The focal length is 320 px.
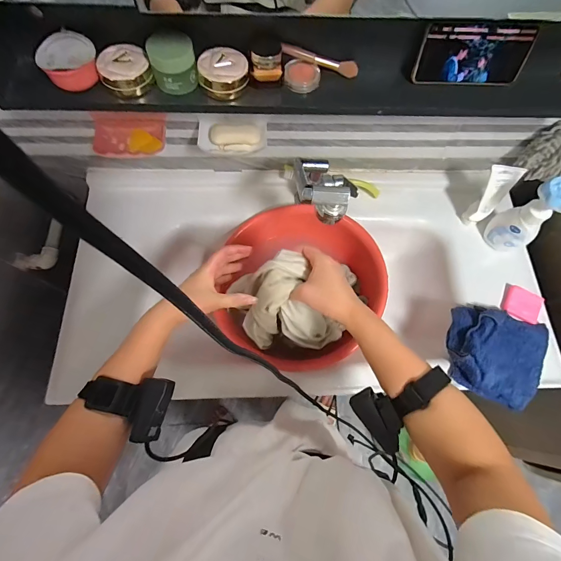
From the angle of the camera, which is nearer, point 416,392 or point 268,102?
point 416,392

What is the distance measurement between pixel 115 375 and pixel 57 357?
0.357m

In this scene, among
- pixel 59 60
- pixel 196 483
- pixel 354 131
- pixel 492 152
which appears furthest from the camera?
pixel 492 152

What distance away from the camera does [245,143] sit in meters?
0.611

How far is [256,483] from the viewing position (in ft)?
1.105

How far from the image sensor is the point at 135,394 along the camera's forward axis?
14.77 inches

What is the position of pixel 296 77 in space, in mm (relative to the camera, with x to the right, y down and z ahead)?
(25, -315, 491)

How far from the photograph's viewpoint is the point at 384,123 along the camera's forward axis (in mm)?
644

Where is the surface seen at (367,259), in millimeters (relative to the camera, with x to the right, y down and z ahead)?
(188, -45, 685)

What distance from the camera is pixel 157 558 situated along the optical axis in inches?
9.21

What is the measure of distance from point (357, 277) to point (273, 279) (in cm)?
35.3

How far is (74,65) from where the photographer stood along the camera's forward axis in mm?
449

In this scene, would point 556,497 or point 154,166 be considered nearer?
point 154,166

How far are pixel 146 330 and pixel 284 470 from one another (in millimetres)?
233

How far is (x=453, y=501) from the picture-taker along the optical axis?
0.317m

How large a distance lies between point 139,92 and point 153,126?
191mm

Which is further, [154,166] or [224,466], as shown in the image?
[154,166]

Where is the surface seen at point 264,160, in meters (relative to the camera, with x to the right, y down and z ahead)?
(-0.037, -0.277, 0.734)

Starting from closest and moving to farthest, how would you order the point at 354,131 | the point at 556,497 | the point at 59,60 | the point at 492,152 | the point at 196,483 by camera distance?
the point at 196,483 → the point at 59,60 → the point at 354,131 → the point at 492,152 → the point at 556,497

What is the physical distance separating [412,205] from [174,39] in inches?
24.74

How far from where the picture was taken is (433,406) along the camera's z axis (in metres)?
0.342

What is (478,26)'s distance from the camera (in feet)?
1.483

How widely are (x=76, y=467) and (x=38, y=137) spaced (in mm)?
663
